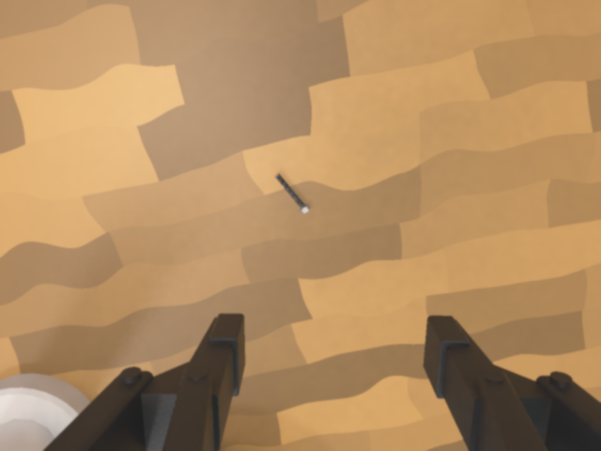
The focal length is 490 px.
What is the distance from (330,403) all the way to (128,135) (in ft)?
0.768

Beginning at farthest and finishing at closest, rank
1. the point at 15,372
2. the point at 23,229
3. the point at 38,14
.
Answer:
the point at 15,372
the point at 23,229
the point at 38,14

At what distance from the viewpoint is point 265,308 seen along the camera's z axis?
33.9 centimetres

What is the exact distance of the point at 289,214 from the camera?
12.64 inches

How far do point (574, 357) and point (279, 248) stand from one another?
0.754 feet

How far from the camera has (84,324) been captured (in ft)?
1.110

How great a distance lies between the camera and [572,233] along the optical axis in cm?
33.0

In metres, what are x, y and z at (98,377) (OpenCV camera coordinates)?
(-0.145, 0.108, 0.350)

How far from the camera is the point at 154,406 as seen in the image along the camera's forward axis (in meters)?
0.109

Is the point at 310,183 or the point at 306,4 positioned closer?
the point at 306,4

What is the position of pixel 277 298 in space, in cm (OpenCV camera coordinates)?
(-1.6, 5.0, 33.7)

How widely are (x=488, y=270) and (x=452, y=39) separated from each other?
0.501ft

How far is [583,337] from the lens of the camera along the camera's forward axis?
352 millimetres

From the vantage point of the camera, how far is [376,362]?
0.353m

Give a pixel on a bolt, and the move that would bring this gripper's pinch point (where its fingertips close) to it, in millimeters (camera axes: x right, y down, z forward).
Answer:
(293, 194), offset (-15, -54, 166)

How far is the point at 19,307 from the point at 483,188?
1.054 ft

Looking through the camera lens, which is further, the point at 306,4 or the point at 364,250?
the point at 364,250

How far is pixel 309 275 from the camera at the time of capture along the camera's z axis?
0.333m
